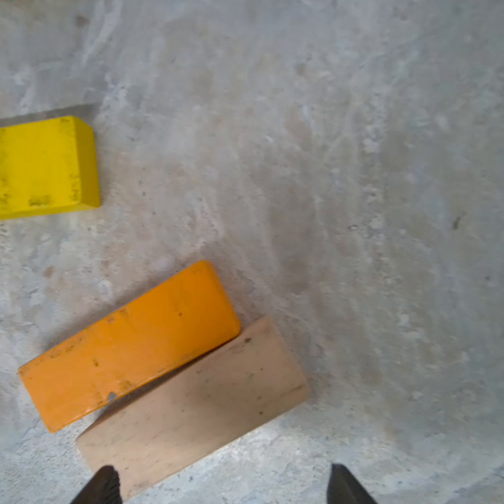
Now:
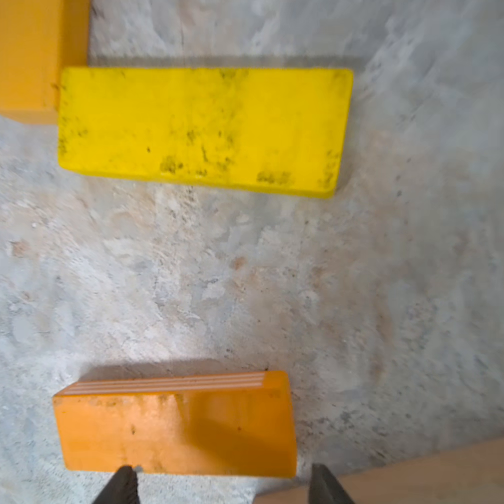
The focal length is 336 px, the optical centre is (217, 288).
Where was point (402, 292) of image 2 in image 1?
[165, 264]
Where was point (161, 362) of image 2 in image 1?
[10, 368]
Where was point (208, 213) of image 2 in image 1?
[19, 238]
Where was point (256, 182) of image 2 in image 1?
[29, 207]
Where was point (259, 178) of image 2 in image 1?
[30, 203]
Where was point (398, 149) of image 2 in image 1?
[136, 161]
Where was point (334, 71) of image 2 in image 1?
[60, 118]
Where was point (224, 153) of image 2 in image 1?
[2, 190]
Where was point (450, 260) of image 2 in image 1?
[189, 233]
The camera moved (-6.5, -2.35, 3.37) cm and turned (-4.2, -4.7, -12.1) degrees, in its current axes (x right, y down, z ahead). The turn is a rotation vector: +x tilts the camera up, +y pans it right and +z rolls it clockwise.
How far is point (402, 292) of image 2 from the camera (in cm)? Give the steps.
Same point in image 1: (165, 264)
Lens distortion: small
Corrected for the turn = (165, 264) rotated by (4.2, 4.7, 12.1) degrees = (201, 232)
Parallax in x = 201 - 402 = -201 px
Pixels from centre = 201 - 217 = -16 px
Depth = (focal length * move right - pixels from centre * move ahead) / parallax = (336 * (-6.5) - (-16) * 3.37) / (-201) = (-2184 - (-53.92)) / (-201) = -2130.08 / (-201) = 10.6 cm
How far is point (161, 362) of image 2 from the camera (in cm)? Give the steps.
Same point in image 1: (10, 368)
Lens distortion: small, but non-square pixels can throw off triangulation
Estimated depth ≈ 13.0 cm
